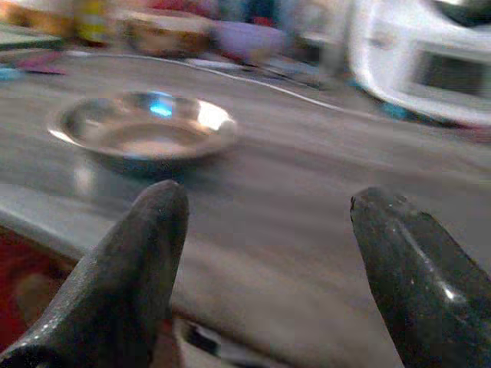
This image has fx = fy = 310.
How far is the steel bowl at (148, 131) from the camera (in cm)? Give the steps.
Physical size ≈ 13.7 cm
Opposite edges: (50, 131), (236, 131)
Size in pixels = 236 − 50 = 186 px
Distance = focal length × physical size ÷ size in pixels = 310 × 13.7 ÷ 186 = 22.8 cm
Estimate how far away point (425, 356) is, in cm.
6.2
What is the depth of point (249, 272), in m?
0.136
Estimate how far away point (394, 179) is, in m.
0.231
